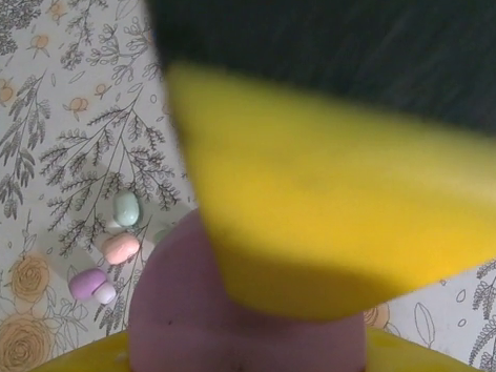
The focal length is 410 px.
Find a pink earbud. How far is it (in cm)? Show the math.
Position in the image: (122, 247)
Edges: (105, 258), (137, 238)
Size in the image = √((137 − 105)² + (258 − 238)²) = 38 px
Real size ≈ 2.1 cm
Depth = focal length × real size ÷ size in the image = 410 × 2.1 ÷ 38 = 22.7 cm
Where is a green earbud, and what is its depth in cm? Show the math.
Position in the image: (126, 208)
Edges: (127, 190), (127, 227)
Size in the image = 227 − 190 = 37 px
Real size ≈ 2.3 cm
Depth = focal length × real size ÷ size in the image = 410 × 2.3 ÷ 37 = 25.5 cm
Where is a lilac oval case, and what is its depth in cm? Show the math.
Position in the image: (183, 368)
Edges: (128, 331), (364, 331)
Size in the image = 364 − 128 = 236 px
Real size ≈ 3.9 cm
Depth = focal length × real size ÷ size in the image = 410 × 3.9 ÷ 236 = 6.8 cm
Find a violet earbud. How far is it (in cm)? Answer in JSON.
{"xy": [88, 283], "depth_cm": 23.3}
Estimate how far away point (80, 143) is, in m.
0.275
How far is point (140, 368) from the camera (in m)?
0.067
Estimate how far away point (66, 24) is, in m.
0.307
